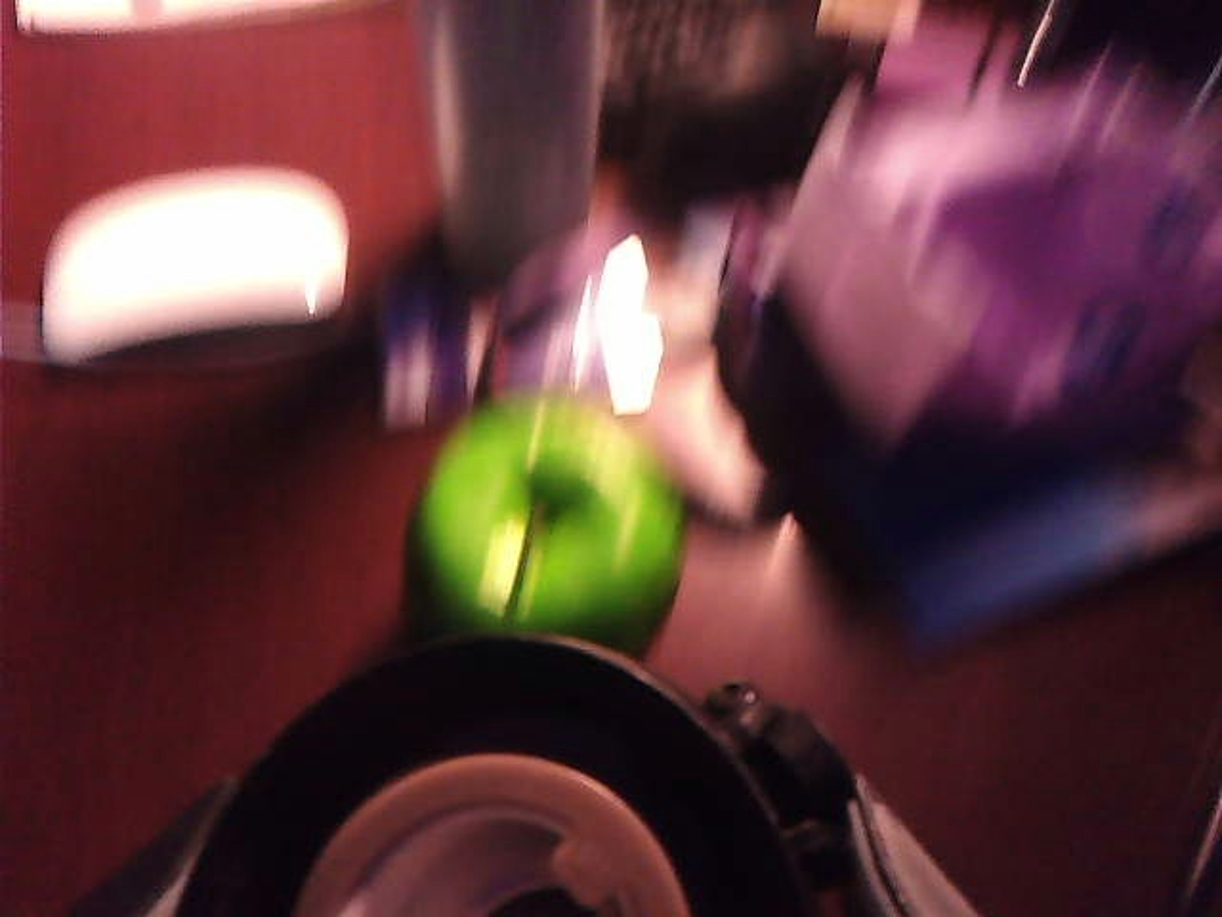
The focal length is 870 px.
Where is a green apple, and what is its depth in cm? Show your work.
Pixel: (548, 516)
Endpoints: (420, 512), (682, 532)
Size in the image = √((682 − 420)² + (532 − 512)²) = 263 px
Actual size ≈ 7.3 cm
Depth = focal length × actual size ÷ size in the image = 870 × 7.3 ÷ 263 = 24.1 cm
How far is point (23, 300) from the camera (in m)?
0.349
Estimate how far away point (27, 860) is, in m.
0.242
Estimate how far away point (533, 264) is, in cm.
36.1
